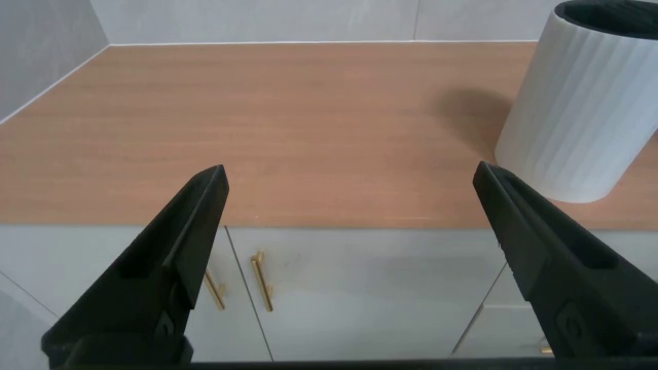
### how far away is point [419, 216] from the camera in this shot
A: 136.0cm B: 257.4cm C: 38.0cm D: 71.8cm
C

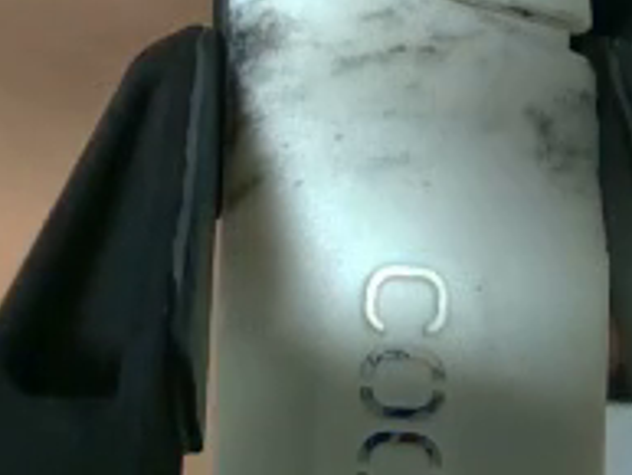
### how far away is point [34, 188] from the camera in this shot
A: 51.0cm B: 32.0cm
A

